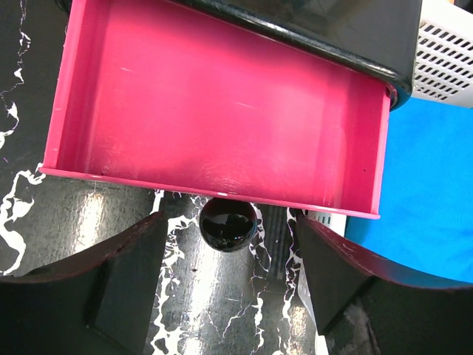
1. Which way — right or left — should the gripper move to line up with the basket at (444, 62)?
right
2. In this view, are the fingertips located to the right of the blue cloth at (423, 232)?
no
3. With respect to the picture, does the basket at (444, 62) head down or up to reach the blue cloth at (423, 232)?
down
